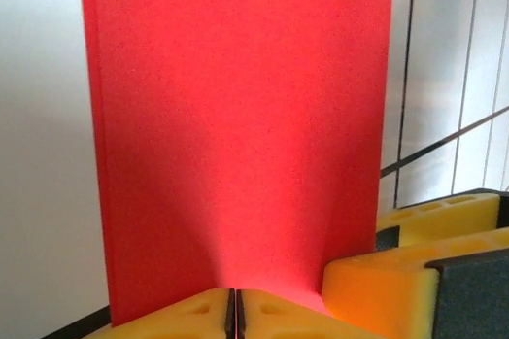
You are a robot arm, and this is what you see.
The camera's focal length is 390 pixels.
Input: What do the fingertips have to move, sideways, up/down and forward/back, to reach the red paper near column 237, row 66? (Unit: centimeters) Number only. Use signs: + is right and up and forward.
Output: [0.0, 5.3, 2.1]
